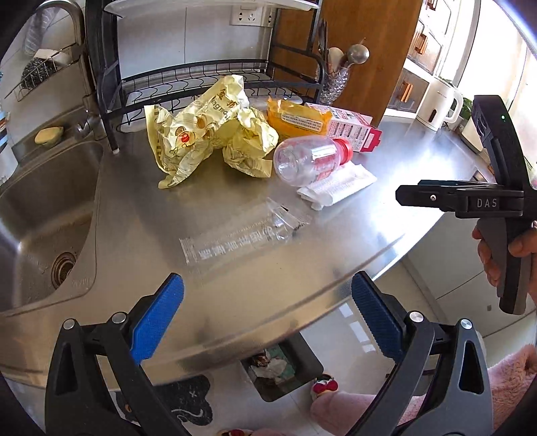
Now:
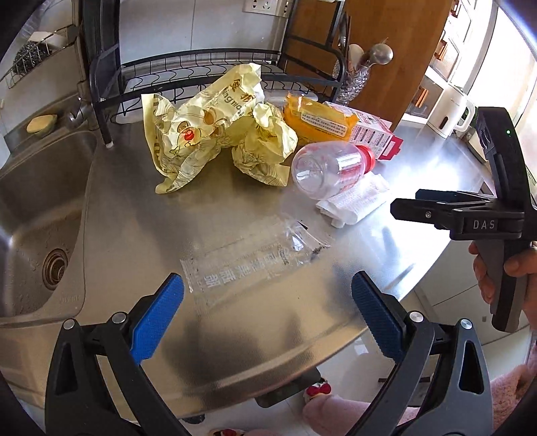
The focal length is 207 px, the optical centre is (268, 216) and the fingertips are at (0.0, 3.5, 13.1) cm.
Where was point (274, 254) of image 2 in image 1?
[258, 231]
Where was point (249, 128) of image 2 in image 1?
[236, 130]
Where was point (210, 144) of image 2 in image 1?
[204, 145]
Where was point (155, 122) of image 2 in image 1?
[157, 128]
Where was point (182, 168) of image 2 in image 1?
[180, 166]
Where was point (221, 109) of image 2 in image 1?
[211, 115]
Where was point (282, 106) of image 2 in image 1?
[265, 110]
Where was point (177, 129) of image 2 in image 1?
[175, 133]
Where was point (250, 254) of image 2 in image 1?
[238, 232]
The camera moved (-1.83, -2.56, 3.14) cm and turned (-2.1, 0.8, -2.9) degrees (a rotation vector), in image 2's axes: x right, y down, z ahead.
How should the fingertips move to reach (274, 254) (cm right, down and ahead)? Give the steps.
In image 1: (258, 231)
Lens distortion: small
With the camera's turn undone = (258, 231) rotated by (2.1, -0.8, 2.9) degrees = (255, 223)
Parallax in y = 223 - 254 = -31 px
Pixels from centre = 223 - 216 = 7 px
Depth = (focal length * move down - pixels from centre * move ahead) / parallax = (207 * (-2.56) - 7 * 3.14) / (-31) = (-529.92 - 21.98) / (-31) = -551.9 / (-31) = 17.8 cm
Right of the camera = (x - centre x) * depth / focal length = (274 - 268) * 17.8 / 207 = 0.5 cm
Down from the camera = (y - centre y) * depth / focal length = (254 - 216) * 17.8 / 207 = 3.3 cm
From the fingertips = (right, down, depth) - fingertips = (0.5, 3.3, 17.8) - (0.0, 3.5, 13.1) = (0.5, -0.2, 4.7) cm
Is that point where the fingertips would close? no
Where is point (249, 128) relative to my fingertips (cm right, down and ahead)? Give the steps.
In image 1: (236, 130)
Lens distortion: too large to triangulate
Depth ~ 20.9 cm
Right of the camera ~ -2.0 cm
Down from the camera ~ -9.4 cm
From the fingertips = (right, down, depth) - fingertips = (-2.0, -9.4, 20.9) - (0.0, 3.5, 13.1) = (-2.0, -12.9, 7.8) cm
Is that point where the fingertips would close? no
